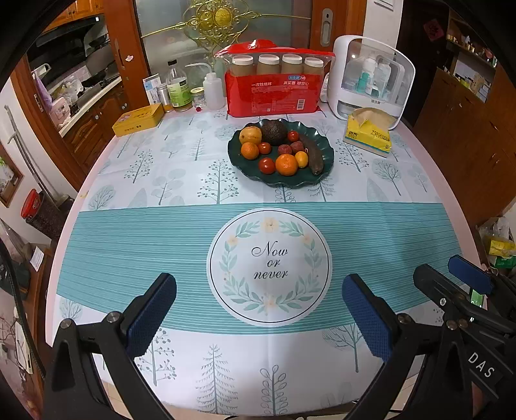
(1) Looking at the front of a transparency of this image, is the yellow tissue pack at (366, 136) on the left or right of the dark avocado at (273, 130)?
Solution: Right
(2) In standard image coordinates, is the x value of the yellow tissue pack greater than half the image width?
Solution: Yes
